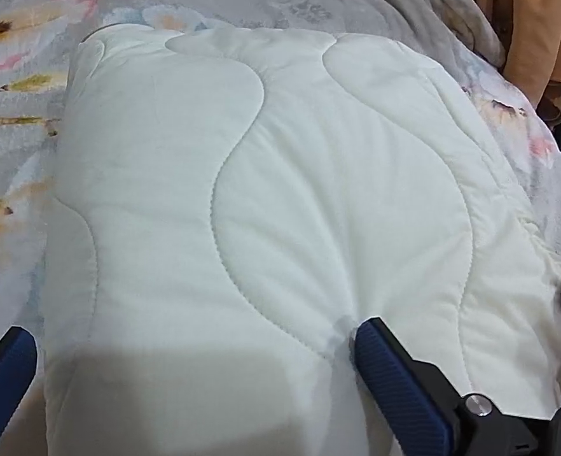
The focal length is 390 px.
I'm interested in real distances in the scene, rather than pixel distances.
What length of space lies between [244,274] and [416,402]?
6.1 cm

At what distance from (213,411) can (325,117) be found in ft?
0.381

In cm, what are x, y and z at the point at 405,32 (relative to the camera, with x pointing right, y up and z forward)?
(20.7, 29.0, 53.1)

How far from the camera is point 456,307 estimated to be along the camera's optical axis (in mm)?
134

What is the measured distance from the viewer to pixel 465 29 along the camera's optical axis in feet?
1.991

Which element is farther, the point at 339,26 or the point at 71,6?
the point at 339,26

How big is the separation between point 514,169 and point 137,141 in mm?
438

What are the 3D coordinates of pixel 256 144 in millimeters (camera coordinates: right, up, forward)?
(-8, 30, 140)

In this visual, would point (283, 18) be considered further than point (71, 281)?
Yes

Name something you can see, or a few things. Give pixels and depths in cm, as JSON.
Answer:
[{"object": "folded cream quilted garment", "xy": [277, 244], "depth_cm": 12.4}]

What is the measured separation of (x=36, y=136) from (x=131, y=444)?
0.281 m

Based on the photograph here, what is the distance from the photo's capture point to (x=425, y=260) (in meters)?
0.139

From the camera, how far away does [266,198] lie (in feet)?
0.428

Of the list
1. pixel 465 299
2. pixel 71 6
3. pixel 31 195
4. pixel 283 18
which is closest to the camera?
pixel 465 299

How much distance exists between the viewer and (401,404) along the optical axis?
0.092 meters

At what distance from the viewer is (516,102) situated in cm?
53.9

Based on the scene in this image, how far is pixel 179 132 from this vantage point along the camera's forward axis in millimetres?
138

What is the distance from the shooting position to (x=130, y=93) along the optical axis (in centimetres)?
15.3
